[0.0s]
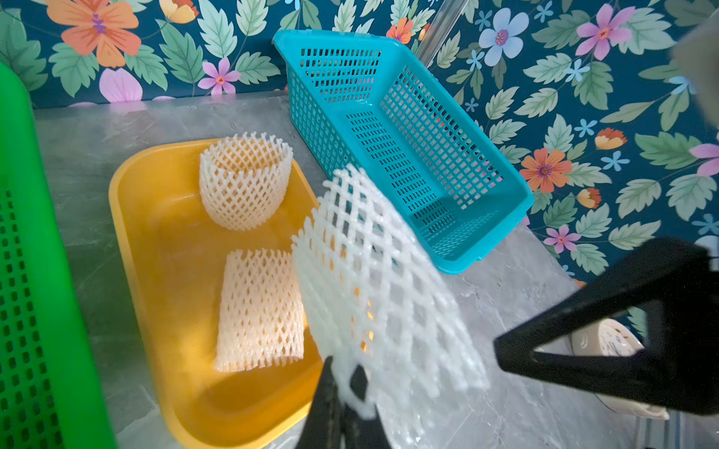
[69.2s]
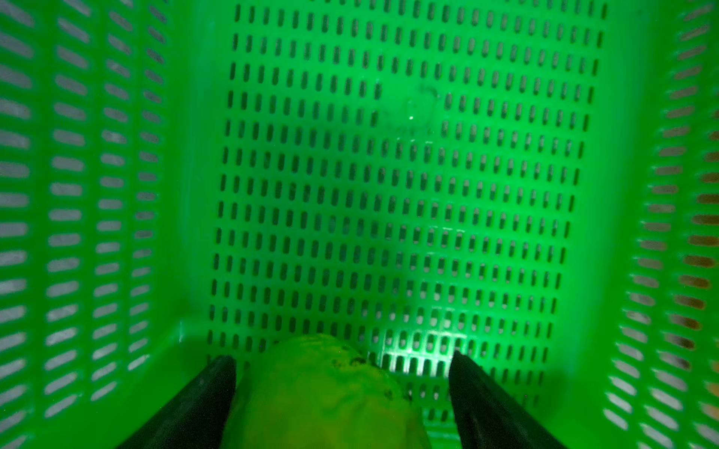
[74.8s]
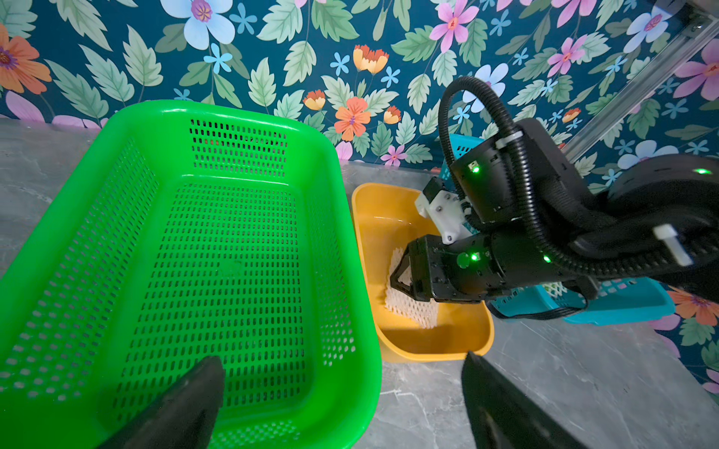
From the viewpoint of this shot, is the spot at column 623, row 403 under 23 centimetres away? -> No.
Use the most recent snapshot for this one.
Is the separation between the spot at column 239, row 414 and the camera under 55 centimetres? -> Yes.
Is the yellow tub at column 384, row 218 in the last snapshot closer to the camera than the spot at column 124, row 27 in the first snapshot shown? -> No.
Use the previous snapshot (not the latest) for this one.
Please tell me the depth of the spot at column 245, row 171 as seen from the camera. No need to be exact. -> About 12 centimetres.
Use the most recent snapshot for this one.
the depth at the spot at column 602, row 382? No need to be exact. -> About 38 centimetres.
